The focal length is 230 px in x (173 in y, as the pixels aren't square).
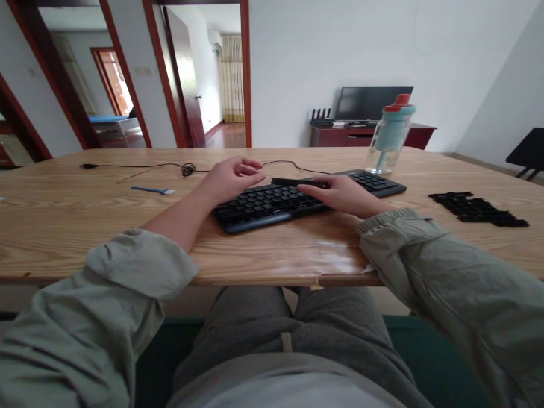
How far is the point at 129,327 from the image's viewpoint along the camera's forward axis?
203 millimetres

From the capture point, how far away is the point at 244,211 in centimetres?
40.2

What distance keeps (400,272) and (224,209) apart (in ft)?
0.905

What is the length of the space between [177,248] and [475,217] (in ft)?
1.626

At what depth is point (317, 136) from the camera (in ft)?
7.775

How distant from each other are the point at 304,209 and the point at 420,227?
188 mm

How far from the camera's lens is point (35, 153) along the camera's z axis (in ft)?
7.109

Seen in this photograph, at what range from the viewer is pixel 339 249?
1.128 feet

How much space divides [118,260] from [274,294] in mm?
510

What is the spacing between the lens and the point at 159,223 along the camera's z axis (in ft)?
0.947

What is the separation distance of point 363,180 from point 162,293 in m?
0.484

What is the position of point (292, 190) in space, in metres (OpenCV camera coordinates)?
(0.039, -0.037, 0.477)

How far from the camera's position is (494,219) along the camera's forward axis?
430mm

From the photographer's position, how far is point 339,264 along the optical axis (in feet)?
1.037

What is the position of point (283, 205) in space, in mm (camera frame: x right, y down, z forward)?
(20, 3, 431)

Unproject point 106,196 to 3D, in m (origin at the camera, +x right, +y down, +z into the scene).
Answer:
(-0.362, -0.021, 0.473)

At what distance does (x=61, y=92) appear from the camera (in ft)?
7.089
